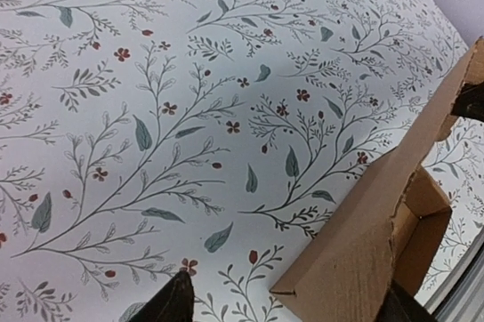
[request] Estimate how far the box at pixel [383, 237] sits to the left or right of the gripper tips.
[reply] right: 3.1 cm
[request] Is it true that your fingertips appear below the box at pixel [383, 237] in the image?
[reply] yes
